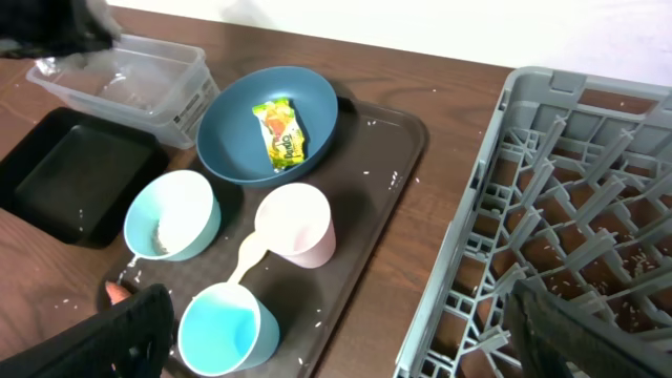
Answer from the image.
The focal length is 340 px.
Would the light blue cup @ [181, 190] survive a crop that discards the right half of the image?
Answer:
Yes
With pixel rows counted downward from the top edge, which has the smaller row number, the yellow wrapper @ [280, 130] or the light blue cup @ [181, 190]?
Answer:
The yellow wrapper
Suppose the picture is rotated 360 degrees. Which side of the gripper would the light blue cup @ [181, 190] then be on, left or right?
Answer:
Left
